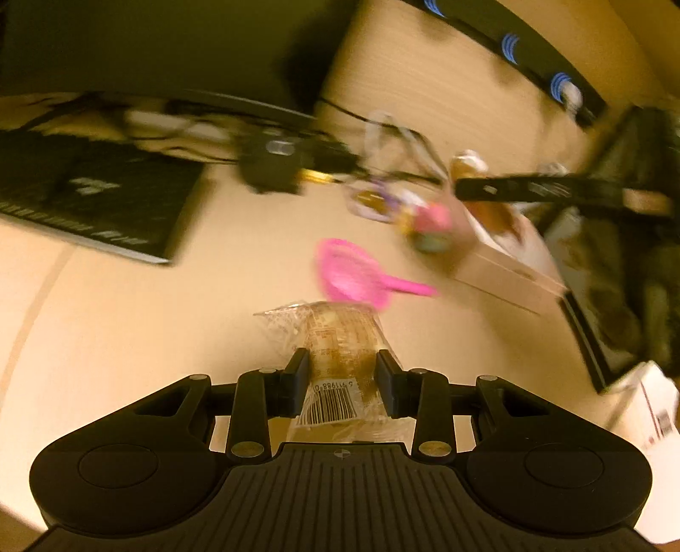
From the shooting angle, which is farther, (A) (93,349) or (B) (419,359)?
(B) (419,359)

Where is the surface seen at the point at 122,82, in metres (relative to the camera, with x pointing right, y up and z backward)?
(-0.269, 0.243, -0.263)

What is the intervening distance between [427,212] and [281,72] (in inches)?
9.99

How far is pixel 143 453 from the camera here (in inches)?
2.03

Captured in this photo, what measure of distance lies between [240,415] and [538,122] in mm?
684

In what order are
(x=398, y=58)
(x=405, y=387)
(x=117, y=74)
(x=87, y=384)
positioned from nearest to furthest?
(x=405, y=387) < (x=87, y=384) < (x=117, y=74) < (x=398, y=58)

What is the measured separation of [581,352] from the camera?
0.429 metres

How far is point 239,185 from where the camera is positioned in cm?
36.3

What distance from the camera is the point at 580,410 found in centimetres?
33.2

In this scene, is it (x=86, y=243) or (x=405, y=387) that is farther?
(x=86, y=243)

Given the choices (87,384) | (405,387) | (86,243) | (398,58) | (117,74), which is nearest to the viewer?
(405,387)

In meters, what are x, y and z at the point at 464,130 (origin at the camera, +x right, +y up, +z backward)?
(0.225, 0.276, -0.509)

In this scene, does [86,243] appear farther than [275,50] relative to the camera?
No

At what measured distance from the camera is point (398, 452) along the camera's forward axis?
0.060 m

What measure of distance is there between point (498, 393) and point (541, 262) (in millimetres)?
483

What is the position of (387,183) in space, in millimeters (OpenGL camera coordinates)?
(76, 161, -510)

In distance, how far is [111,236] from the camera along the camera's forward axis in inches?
8.76

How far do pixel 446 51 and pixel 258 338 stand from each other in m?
0.507

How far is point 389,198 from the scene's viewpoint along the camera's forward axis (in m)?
0.476

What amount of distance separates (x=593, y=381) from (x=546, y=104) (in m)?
0.519

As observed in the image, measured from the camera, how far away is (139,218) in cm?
23.6

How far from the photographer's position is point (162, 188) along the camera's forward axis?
26.0cm

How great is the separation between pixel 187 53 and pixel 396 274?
1.182 ft
